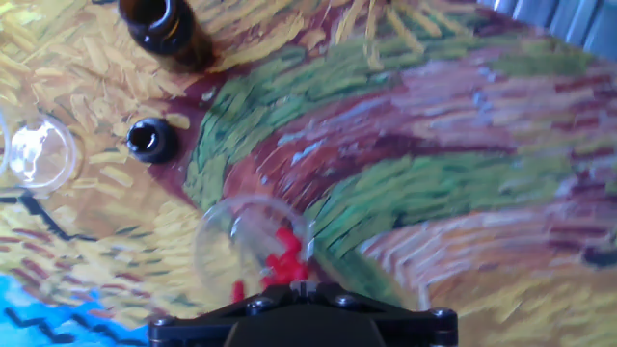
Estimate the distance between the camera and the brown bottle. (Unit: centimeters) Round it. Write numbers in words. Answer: thirty-three centimetres
